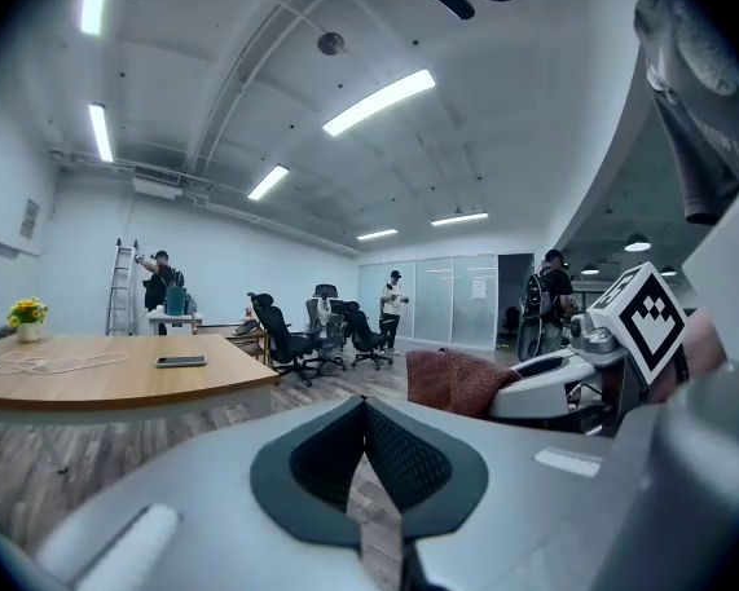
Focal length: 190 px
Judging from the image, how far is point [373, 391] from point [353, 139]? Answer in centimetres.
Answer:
385.0 cm
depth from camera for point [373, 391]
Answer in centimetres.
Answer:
205.1 cm
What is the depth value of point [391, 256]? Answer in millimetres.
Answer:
6133 mm
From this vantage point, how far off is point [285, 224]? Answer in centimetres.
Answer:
441.3 cm
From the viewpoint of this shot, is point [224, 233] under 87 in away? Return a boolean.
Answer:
False
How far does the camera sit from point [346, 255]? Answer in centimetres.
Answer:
669.2 cm
